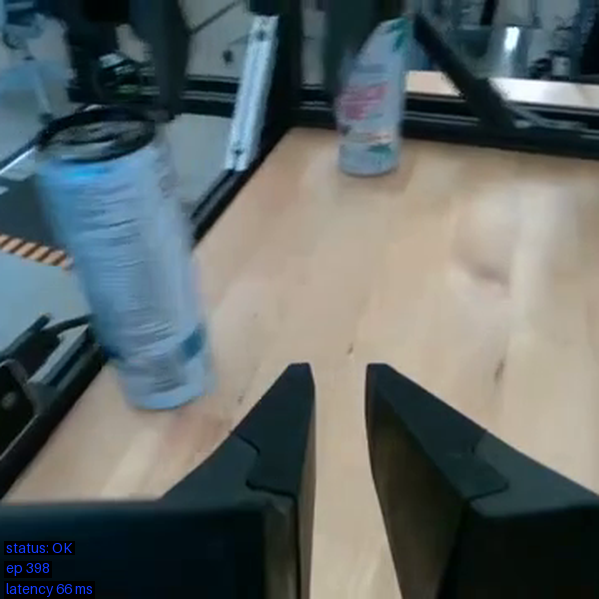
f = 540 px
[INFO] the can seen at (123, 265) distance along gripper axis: 5 inches.
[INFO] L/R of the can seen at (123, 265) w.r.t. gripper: Left.
